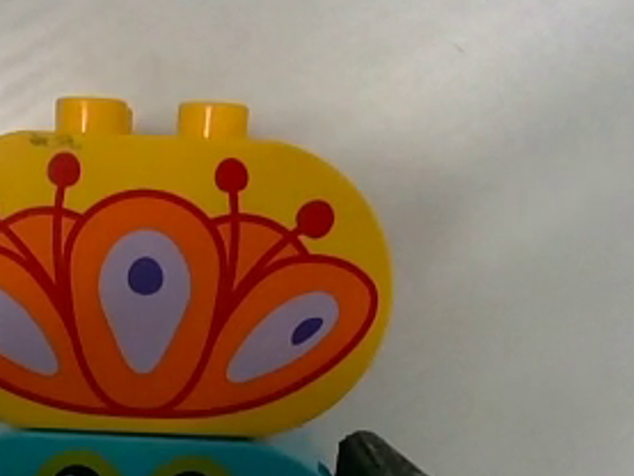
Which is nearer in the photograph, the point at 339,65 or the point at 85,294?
the point at 85,294

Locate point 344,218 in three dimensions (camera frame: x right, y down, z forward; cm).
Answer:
(0.3, -0.2, 11.3)

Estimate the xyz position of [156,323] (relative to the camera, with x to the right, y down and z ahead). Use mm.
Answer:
(-20, 11, 110)

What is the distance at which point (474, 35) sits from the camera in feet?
0.535

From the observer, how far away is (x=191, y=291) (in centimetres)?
11.0

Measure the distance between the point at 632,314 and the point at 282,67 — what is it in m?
0.077

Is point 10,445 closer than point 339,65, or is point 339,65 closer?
point 10,445

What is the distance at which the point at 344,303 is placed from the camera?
11.4 cm

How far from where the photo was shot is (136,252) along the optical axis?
108mm

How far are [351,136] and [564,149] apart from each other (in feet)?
0.123

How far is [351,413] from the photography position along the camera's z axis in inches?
6.35

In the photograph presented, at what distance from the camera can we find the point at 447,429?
0.165 meters

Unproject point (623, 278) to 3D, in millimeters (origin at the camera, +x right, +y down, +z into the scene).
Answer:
(54, 8, 170)

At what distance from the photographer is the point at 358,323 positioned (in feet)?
0.377

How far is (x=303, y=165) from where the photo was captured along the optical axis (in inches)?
4.41

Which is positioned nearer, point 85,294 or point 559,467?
point 85,294

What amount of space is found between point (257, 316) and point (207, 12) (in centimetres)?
6.5

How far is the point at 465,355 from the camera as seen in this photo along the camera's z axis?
0.541 ft

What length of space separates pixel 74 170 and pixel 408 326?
76 millimetres

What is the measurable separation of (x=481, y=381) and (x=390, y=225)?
0.033 metres
